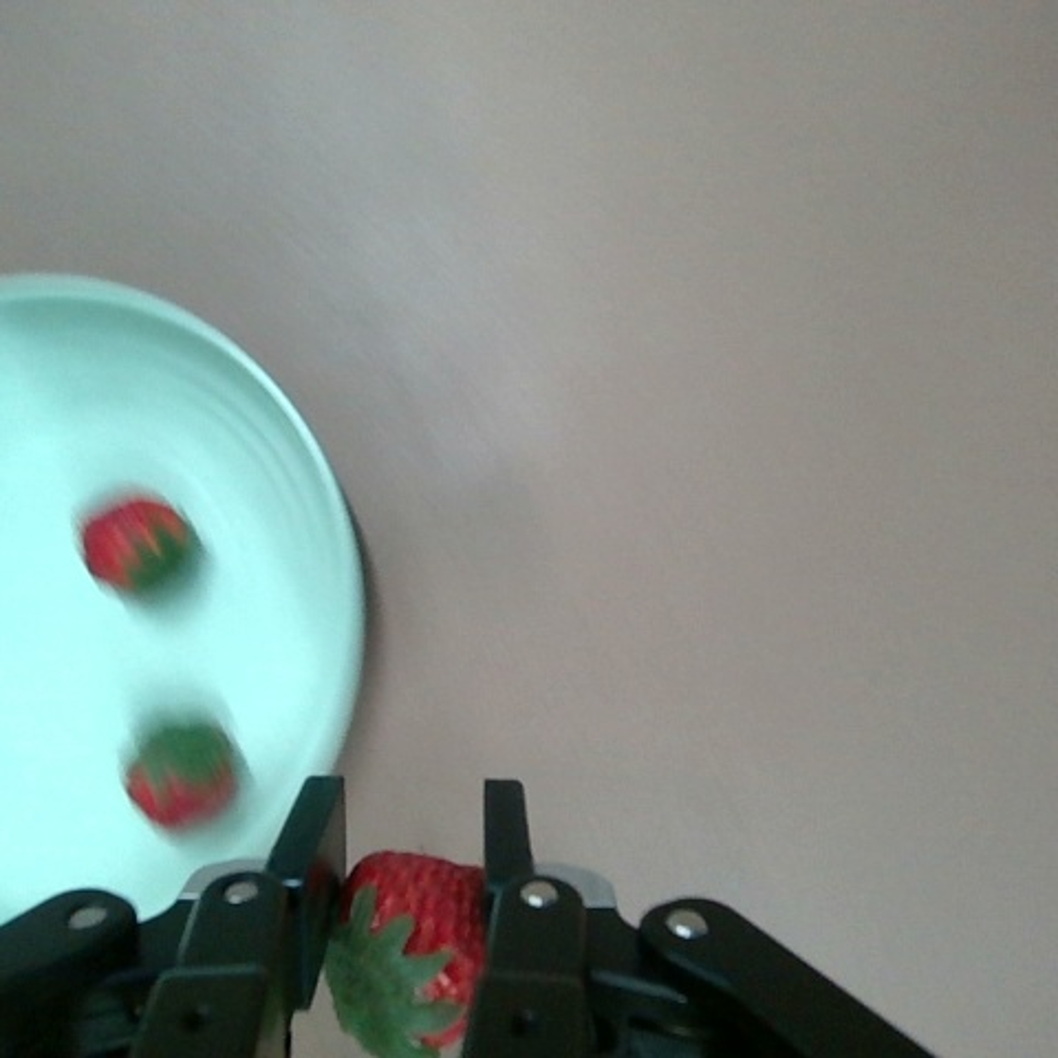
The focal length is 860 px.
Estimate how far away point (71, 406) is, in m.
0.274
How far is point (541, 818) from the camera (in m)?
0.263
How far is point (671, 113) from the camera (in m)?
0.280
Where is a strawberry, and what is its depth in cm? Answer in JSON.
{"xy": [181, 776], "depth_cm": 24.4}
